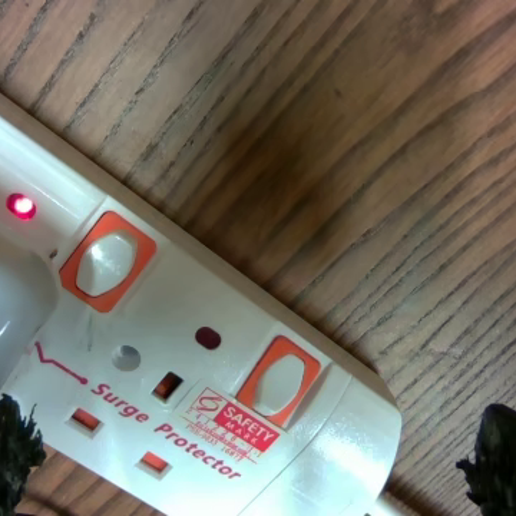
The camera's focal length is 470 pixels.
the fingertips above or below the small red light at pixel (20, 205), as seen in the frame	Below
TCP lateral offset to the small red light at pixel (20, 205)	Left by 6 centimeters
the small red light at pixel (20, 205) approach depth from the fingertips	3 centimeters
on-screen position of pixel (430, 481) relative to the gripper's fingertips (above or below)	Below
